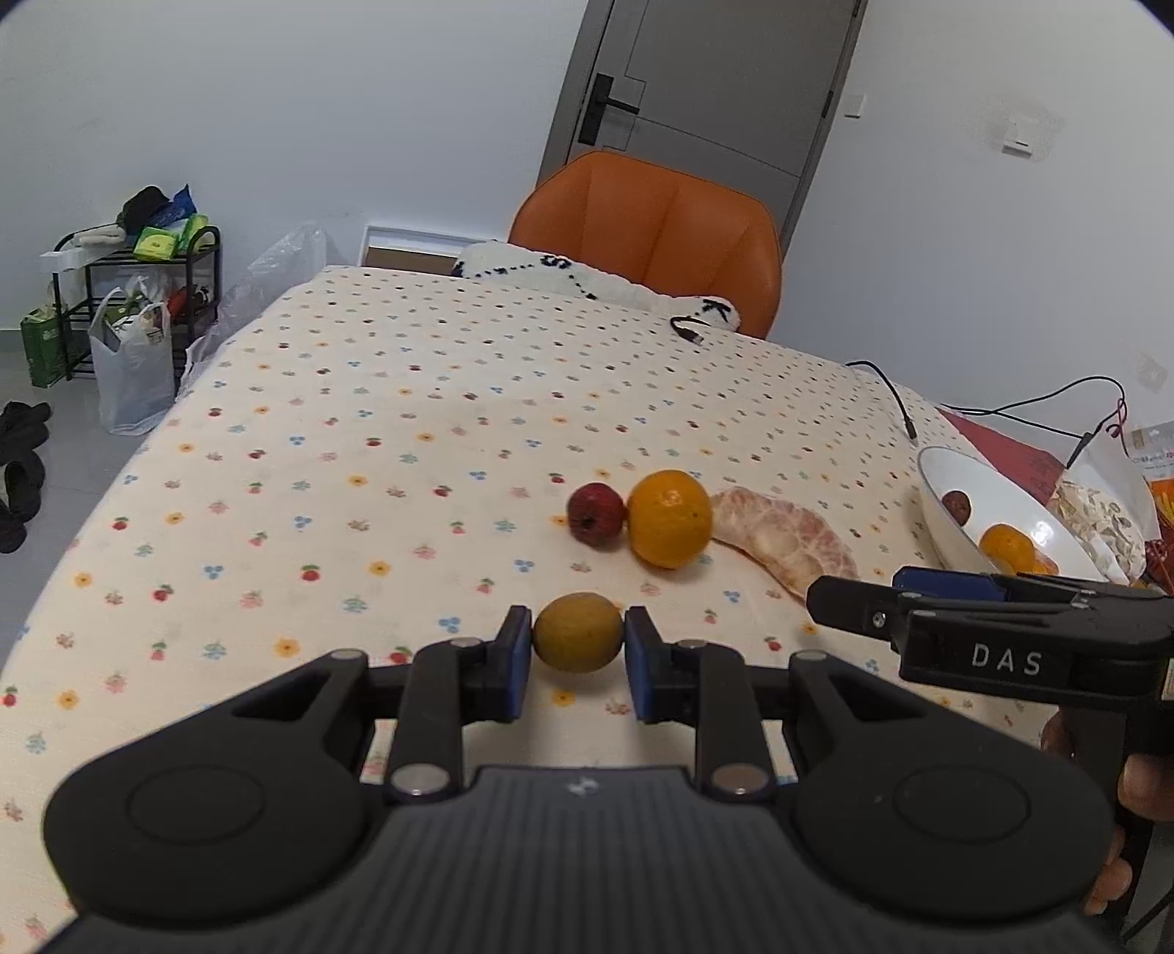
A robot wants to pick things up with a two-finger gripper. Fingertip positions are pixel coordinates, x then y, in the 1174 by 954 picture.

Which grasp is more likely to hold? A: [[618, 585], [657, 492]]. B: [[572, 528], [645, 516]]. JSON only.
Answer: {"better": "A", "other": "finger_hits_object"}

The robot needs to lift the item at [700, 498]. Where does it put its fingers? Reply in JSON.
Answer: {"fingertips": [[547, 485], [727, 576]]}

